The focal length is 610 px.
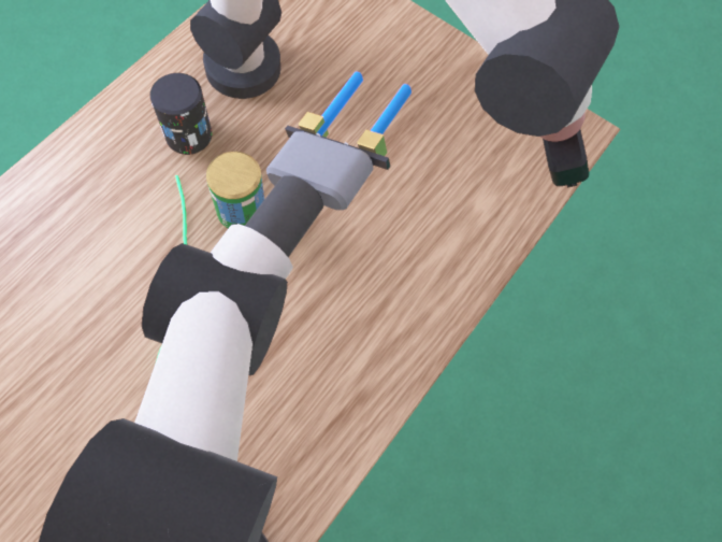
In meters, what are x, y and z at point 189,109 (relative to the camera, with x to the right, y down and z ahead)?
(-0.243, -0.229, 0.852)

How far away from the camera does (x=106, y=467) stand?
0.311 metres

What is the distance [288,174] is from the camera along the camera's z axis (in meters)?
0.588

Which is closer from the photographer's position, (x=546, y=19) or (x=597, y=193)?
(x=546, y=19)

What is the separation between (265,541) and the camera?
722mm

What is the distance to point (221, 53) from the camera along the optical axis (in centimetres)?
91.2

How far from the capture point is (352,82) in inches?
25.64

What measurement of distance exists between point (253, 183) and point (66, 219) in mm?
307

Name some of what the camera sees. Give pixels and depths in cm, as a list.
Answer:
- can (235, 187): 80.8 cm

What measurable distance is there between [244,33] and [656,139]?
179.8 cm

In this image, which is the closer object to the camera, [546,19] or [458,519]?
[546,19]

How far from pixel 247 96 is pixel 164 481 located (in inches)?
30.87

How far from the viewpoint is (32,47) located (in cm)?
214.4

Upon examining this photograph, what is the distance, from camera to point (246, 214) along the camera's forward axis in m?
0.856

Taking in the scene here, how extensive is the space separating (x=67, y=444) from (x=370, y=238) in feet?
1.646

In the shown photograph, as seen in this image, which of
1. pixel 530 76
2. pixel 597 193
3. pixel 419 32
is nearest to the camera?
pixel 530 76

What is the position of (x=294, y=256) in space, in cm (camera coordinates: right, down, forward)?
(-9.8, -2.2, 89.7)

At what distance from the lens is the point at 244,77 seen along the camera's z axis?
968 millimetres
